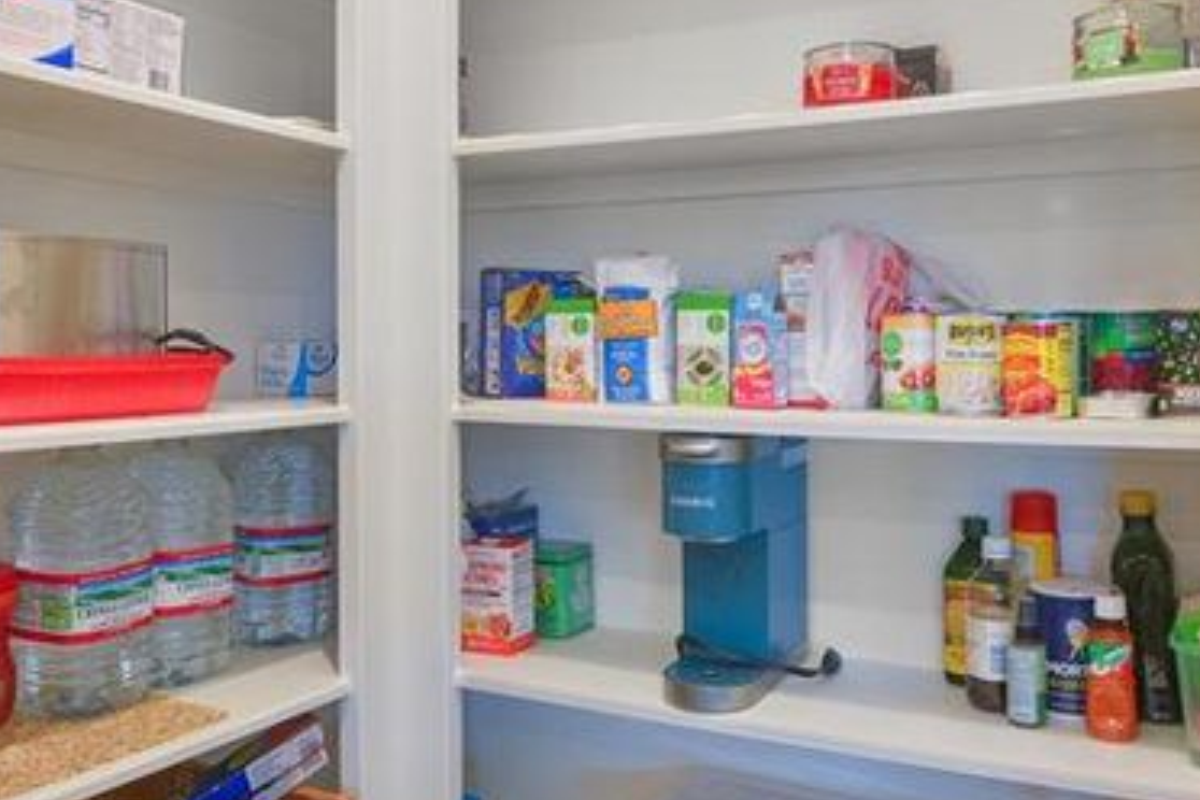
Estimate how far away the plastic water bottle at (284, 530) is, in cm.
166.3
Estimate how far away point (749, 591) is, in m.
1.535
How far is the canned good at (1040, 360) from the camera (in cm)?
127.8
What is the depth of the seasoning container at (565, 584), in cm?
171.6
